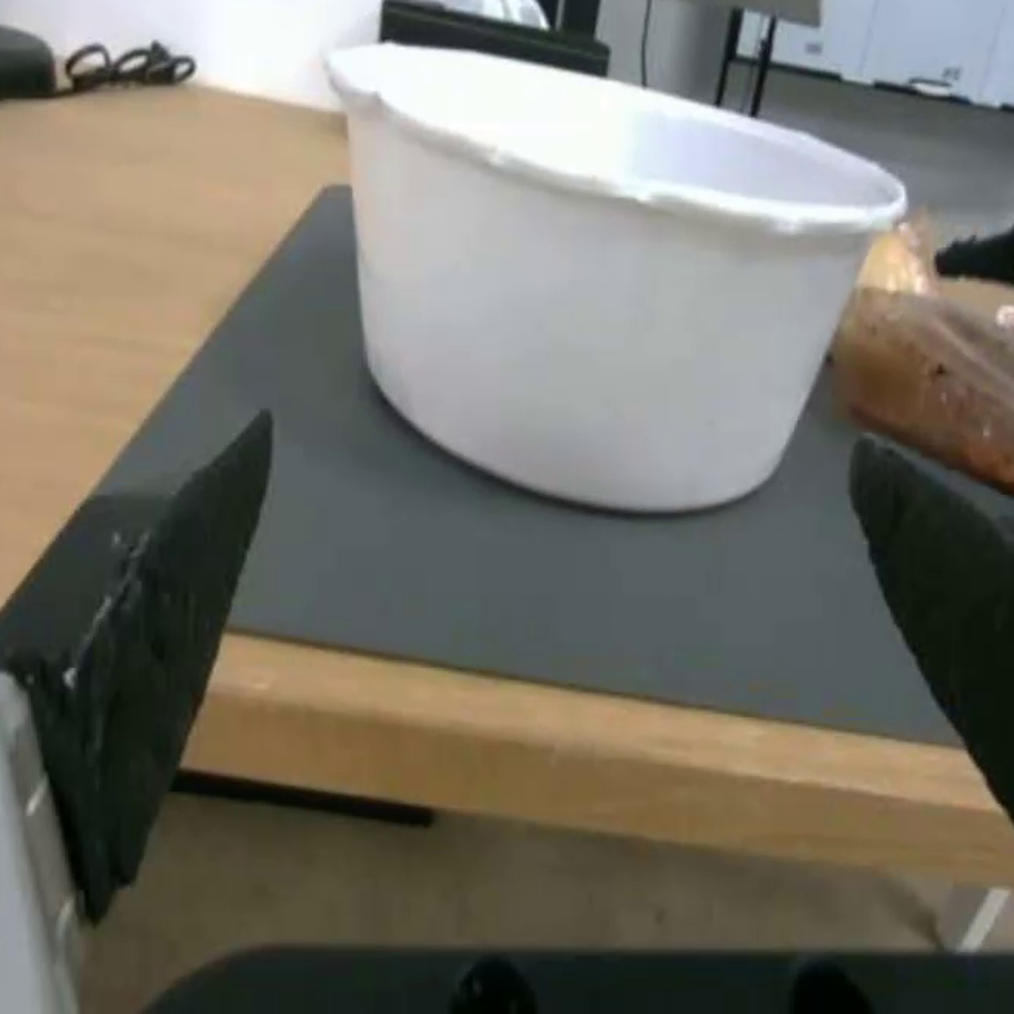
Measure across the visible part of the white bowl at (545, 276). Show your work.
Actual span ≈ 17.3 cm
Opposite edges: (356, 225), (822, 353)
Span in the image = √((822 - 356)² + (353 - 225)²) = 483 px
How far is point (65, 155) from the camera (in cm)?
49.8
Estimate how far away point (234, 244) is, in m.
0.426
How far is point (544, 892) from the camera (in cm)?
111.4
